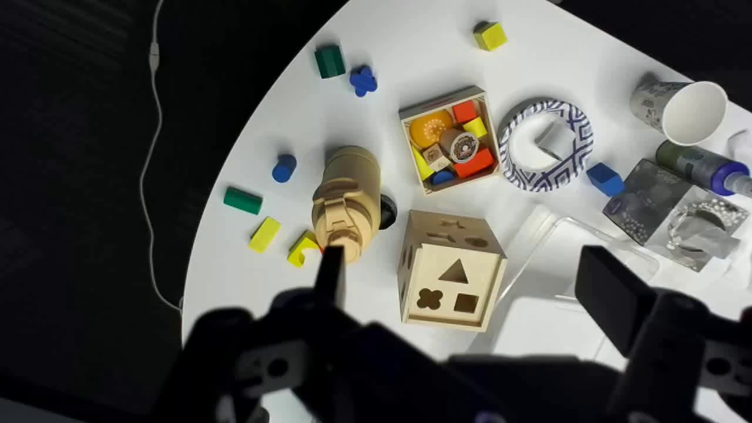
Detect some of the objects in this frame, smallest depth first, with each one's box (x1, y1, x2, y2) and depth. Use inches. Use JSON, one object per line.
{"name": "tan water bottle", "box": [312, 146, 381, 263], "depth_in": 20.6}
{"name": "yellow block", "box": [474, 22, 508, 51], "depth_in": 23.8}
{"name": "green block", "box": [315, 45, 345, 79], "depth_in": 24.6}
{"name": "paper cup", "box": [630, 81, 728, 146], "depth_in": 25.1}
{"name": "blue block", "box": [350, 66, 378, 98], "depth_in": 25.3}
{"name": "blue block", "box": [272, 155, 297, 183], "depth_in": 26.5}
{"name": "wooden shape sorter box", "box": [397, 210, 507, 331], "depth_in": 26.6}
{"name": "red block", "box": [452, 100, 477, 123], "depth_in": 26.6}
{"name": "yellow block", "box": [462, 116, 488, 139], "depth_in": 26.8}
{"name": "blue block", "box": [586, 163, 625, 197], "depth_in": 27.3}
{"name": "red block", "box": [454, 148, 494, 179], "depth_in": 27.8}
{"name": "clear plastic container", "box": [486, 207, 659, 359], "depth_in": 28.2}
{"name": "yellow block", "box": [411, 145, 434, 180], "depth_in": 28.4}
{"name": "blue block", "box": [432, 170, 455, 185], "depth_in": 28.4}
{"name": "black round lid", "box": [379, 194, 398, 230], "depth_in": 28.5}
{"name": "patterned paper plate", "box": [498, 99, 594, 192], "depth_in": 28.6}
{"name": "green block", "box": [223, 187, 263, 214], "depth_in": 28.7}
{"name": "yellow block", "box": [287, 230, 320, 267], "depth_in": 29.8}
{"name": "yellow block", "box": [249, 217, 281, 253], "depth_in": 30.2}

